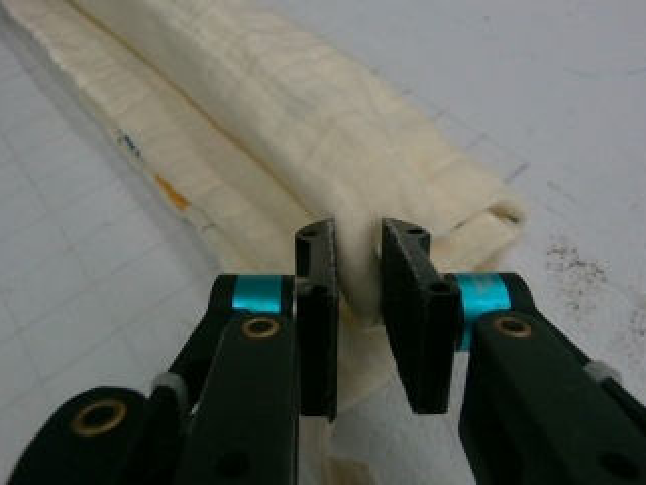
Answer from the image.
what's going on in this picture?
a black two-fingered gripper with shiny blue bands is closing around a fold of cream fabric on a pale surface marked with grid lines.
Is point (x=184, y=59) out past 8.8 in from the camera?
No
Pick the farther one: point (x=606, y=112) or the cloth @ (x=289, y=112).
Point (x=606, y=112)
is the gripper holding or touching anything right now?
it has a fold of cream fabric between its fingers.
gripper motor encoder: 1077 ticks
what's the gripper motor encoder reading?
it's reading 1077 ticks.
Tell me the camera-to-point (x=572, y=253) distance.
5.4 in
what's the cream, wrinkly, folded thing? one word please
cloth
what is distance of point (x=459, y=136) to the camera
6.7 in
